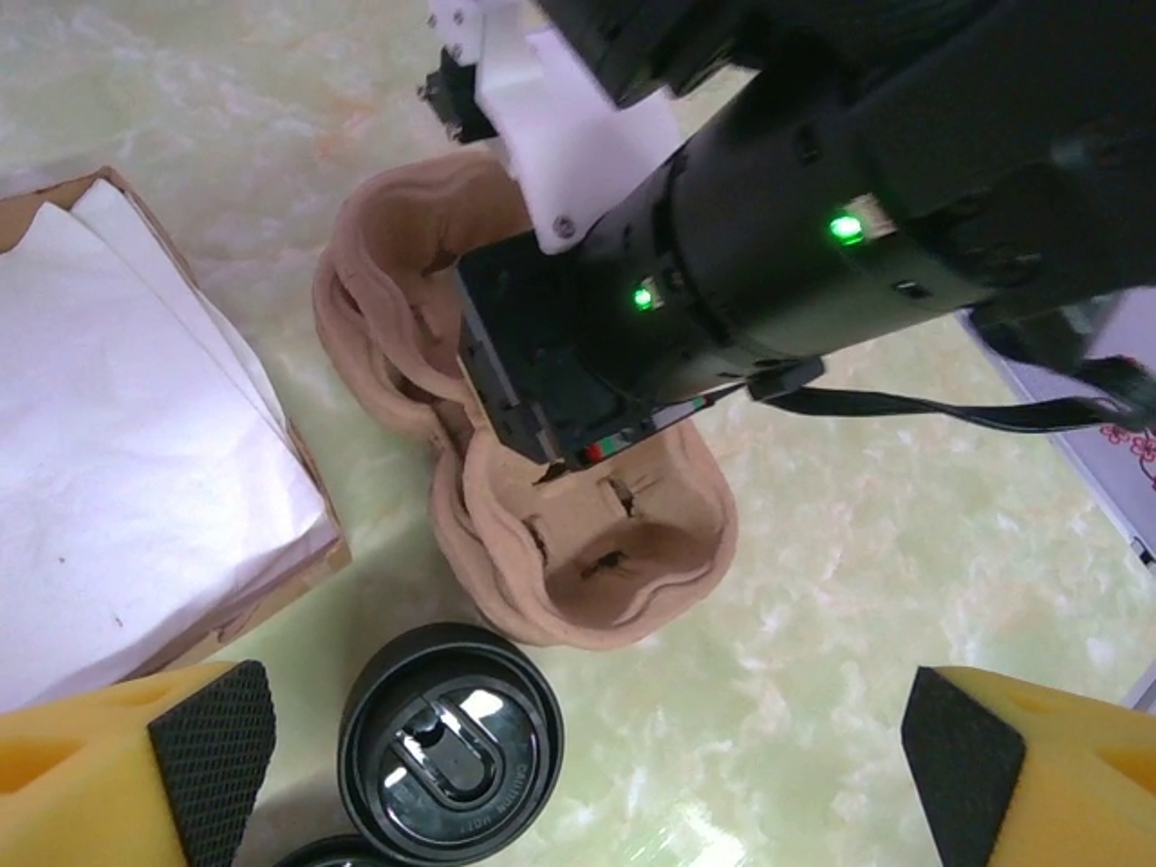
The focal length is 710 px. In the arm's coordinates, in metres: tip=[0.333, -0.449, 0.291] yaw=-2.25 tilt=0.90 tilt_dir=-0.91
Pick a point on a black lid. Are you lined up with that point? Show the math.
Black lid: at (452, 741)
Where the gripper would land, going straight down: (449, 681)
Gap right in the picture: about 0.003 m
Gap up in the picture: about -0.022 m
Picture right, in the arm's axes = (cos(yaw), sin(yaw)) = (cos(-2.25), sin(-2.25)) = (-0.628, -0.778)
Picture up, in the arm's axes = (-sin(yaw), cos(yaw)) = (0.778, -0.628)
Move = gap right * picture right + gap up * picture up = 0.003 * (-0.628, -0.778) + (-0.022) * (0.778, -0.628) = (-0.019, 0.011) m
Goal = tip + move = (0.333, -0.449) + (-0.019, 0.011) = (0.314, -0.438) m
Distance to move = sqrt((-0.019)^2 + 0.011^2) = 0.022 m
Lined up (within 0.02 m)? 0.022 >= 0.02, so no
